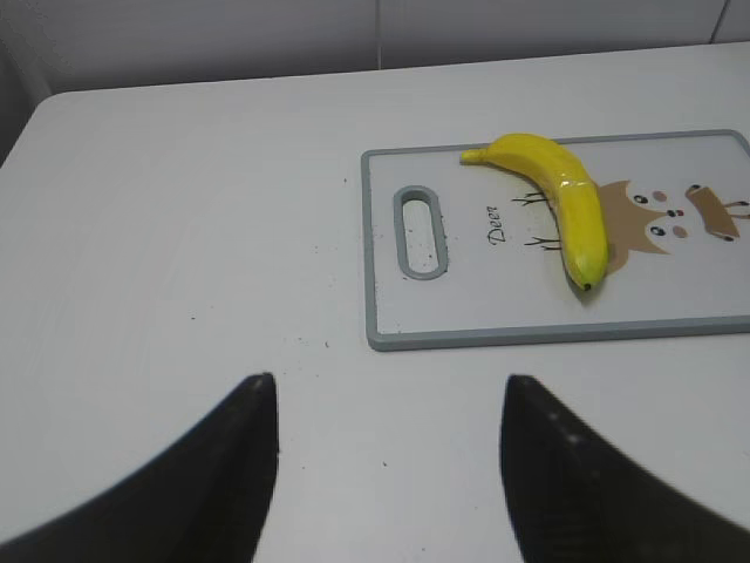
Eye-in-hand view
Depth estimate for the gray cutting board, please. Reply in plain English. Somewhere near 45.8 cm.
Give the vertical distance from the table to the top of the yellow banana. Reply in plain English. Its top is 3.9 cm up.
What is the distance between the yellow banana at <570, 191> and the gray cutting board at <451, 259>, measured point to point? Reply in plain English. Just about 10.8 cm.
